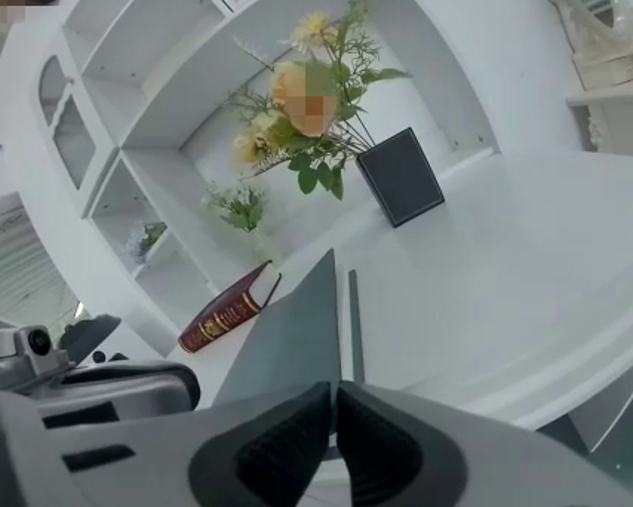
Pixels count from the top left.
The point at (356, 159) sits 30 cm from the camera.
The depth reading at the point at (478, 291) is 13 cm.
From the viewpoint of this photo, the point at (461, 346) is 11 cm away.
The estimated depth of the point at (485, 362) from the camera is 9 cm.
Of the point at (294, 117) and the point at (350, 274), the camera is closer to the point at (294, 117).
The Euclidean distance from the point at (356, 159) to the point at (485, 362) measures 28 cm.
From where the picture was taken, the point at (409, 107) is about 54 cm away.
